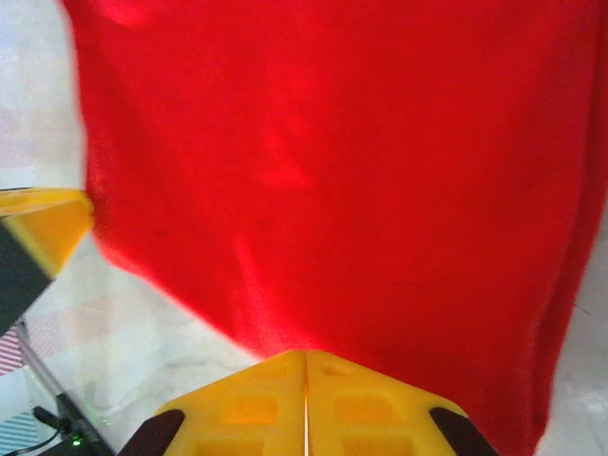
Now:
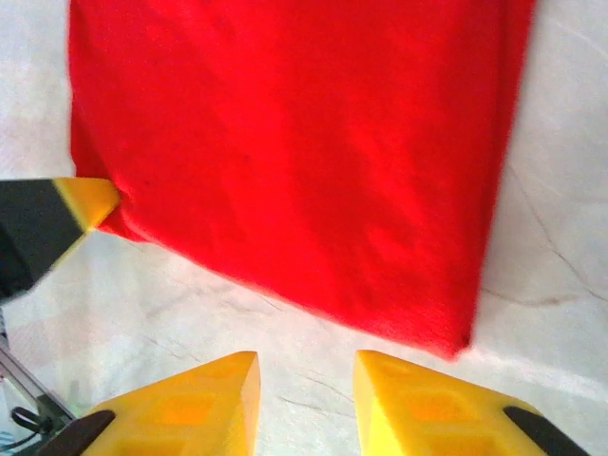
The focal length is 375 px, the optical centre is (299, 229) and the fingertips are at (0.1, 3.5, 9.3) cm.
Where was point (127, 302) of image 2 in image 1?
[142, 326]
